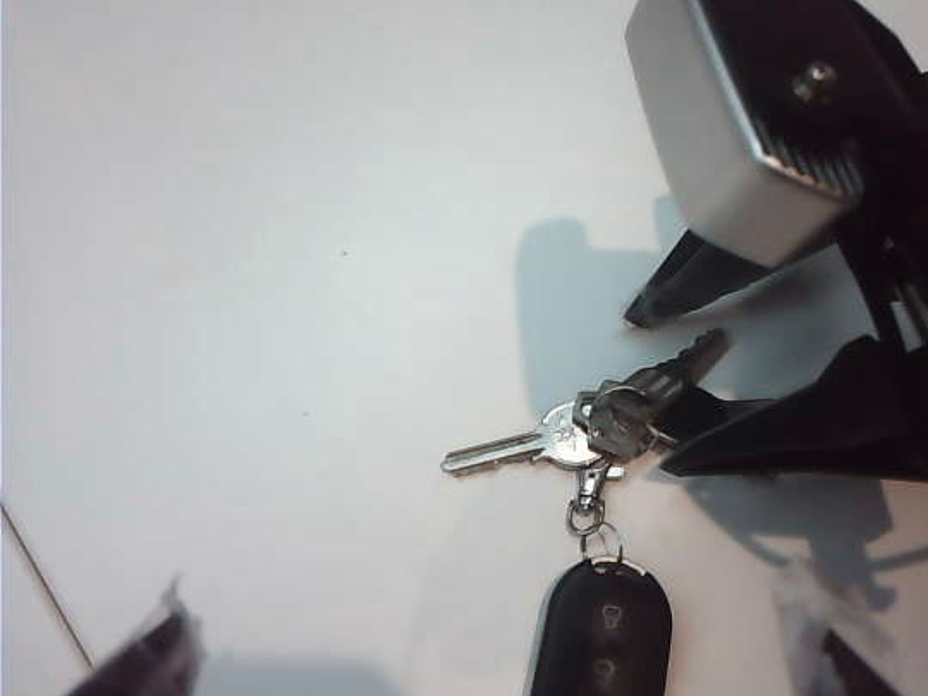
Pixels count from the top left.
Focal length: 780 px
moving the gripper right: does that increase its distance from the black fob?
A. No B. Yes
A
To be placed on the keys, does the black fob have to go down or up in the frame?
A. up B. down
A
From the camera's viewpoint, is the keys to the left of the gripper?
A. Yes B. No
B
